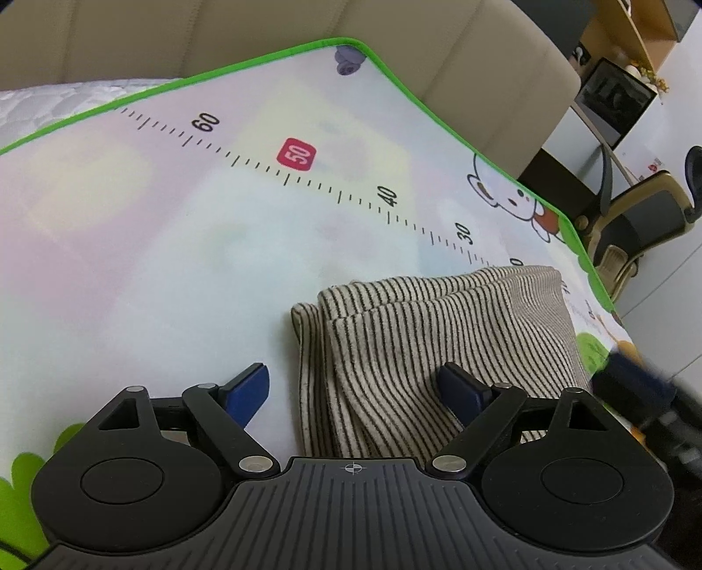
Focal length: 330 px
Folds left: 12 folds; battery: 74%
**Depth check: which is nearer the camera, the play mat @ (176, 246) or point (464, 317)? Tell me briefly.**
It looks like point (464, 317) is nearer.

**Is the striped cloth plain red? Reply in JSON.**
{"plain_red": false, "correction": "The cloth has thin dark stripes on a pale beige background."}

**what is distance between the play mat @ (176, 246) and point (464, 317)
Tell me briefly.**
roughly 170 mm

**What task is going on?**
The gripper seems to be handling or folding a striped cloth on the mat.

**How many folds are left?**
There are 12 folds left.

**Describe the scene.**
A black gripper with blue pads is positioned over a folded striped cloth on a pale mat with a green edge, ruler marks and cartoon pictures. A beige padded panel runs behind the mat. An office chair and a dark screen are in the background on the right.

